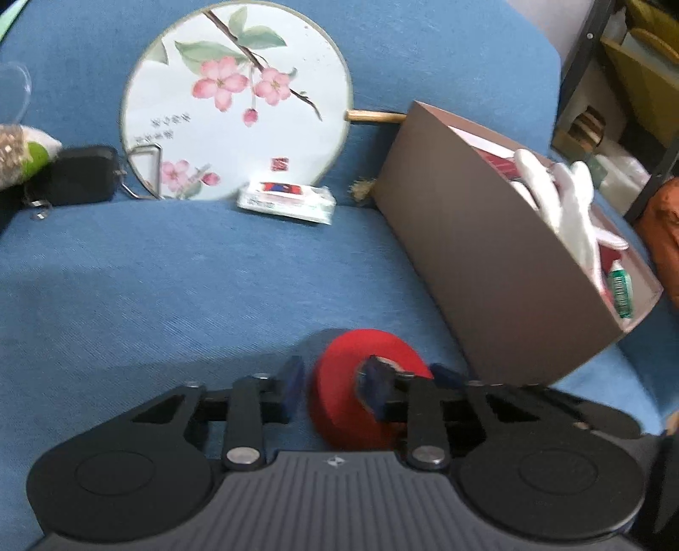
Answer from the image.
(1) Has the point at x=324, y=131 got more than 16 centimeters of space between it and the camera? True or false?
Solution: True
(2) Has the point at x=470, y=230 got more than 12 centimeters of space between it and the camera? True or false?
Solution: True
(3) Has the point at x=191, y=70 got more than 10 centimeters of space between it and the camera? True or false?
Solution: True
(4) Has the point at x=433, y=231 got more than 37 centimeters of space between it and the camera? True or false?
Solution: False
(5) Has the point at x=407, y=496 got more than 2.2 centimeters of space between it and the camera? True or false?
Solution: True
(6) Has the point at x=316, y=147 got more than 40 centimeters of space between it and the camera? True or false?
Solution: False
